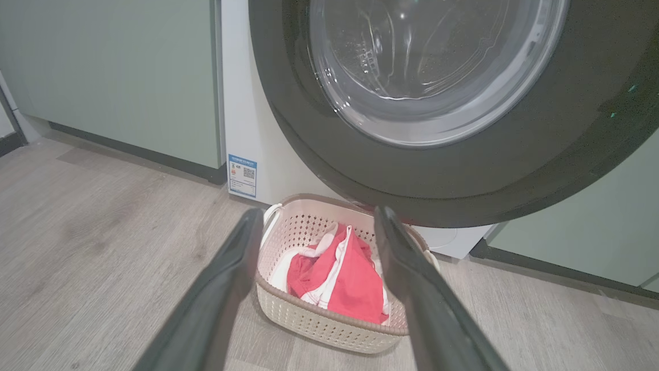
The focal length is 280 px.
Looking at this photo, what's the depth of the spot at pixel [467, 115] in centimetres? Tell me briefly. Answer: Looks like 48.0 cm.
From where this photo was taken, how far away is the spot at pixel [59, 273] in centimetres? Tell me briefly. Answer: About 51.4 cm from the camera.
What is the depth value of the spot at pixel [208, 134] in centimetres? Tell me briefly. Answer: I'd say 63.8 cm.
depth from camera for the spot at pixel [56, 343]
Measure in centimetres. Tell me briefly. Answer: I'd say 42.3 cm.
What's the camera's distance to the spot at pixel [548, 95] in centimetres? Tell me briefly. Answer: 40.4 cm or so.
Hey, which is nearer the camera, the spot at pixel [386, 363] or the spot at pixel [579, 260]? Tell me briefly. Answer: Closer: the spot at pixel [386, 363]
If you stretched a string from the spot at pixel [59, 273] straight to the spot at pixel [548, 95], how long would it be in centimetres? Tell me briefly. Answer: 90.9 cm or so.
